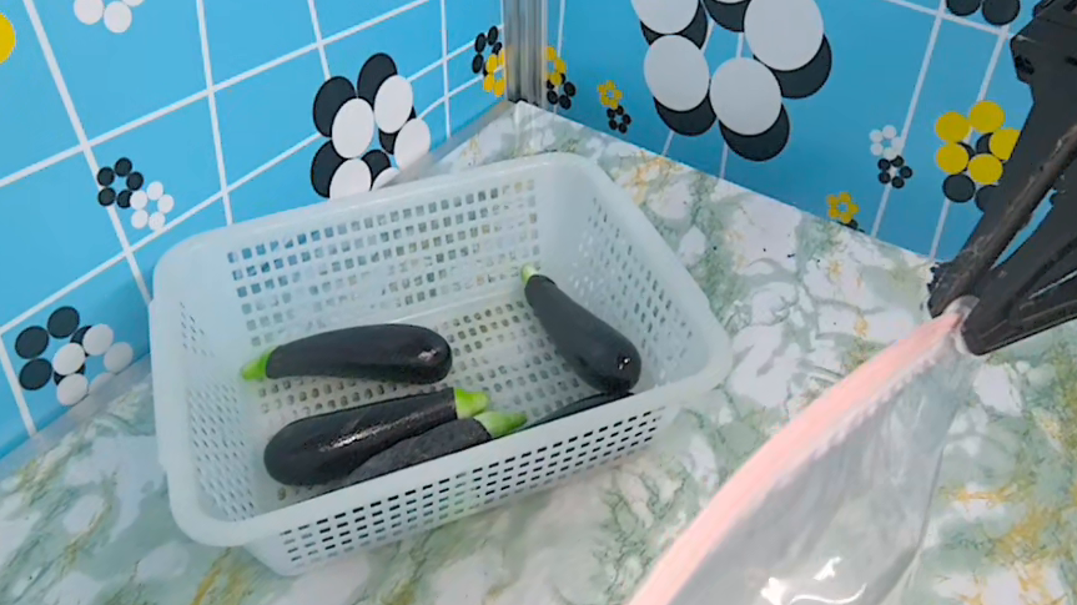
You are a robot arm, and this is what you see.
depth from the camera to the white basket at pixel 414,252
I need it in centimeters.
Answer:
69.0 cm
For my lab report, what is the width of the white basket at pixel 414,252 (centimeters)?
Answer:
25.1 cm
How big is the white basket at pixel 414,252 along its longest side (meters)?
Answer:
0.359 m
